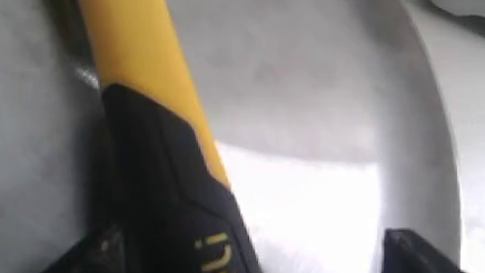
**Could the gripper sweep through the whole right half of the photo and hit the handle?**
no

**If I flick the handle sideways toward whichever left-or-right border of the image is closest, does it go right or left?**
left

